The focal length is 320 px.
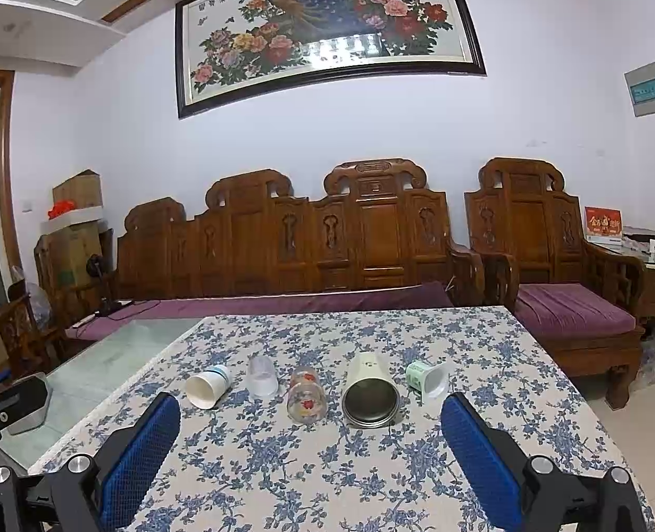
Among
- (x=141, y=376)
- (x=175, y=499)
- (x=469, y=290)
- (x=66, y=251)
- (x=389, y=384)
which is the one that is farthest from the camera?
(x=66, y=251)

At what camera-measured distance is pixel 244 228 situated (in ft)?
5.754

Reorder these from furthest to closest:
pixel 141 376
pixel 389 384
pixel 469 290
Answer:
1. pixel 469 290
2. pixel 141 376
3. pixel 389 384

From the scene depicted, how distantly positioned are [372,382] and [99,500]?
476 millimetres

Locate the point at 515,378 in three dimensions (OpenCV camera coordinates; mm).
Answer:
(371, 205, 521)

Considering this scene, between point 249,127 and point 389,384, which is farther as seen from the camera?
point 249,127

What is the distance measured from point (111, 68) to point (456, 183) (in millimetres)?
2647

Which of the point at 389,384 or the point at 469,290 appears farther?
the point at 469,290

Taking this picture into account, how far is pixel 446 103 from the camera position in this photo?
1484 mm

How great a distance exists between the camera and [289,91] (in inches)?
63.89

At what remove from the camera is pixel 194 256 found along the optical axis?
1822 millimetres

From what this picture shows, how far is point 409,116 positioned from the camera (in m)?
1.539

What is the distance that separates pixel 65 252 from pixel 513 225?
8.821ft

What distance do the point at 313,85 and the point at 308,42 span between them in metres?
0.298

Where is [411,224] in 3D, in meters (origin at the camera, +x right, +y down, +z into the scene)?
(0.417, -0.211, 1.570)

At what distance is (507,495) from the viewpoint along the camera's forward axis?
57mm

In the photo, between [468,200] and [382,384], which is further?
[468,200]

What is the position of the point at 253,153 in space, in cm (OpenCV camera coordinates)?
(-40.9, -64.9, 173.2)

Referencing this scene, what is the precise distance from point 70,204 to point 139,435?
8.046ft

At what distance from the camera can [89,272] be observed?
5.560ft

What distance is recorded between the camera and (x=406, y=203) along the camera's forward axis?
1.577 m

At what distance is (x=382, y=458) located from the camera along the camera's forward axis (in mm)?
384

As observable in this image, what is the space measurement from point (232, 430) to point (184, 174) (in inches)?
69.99
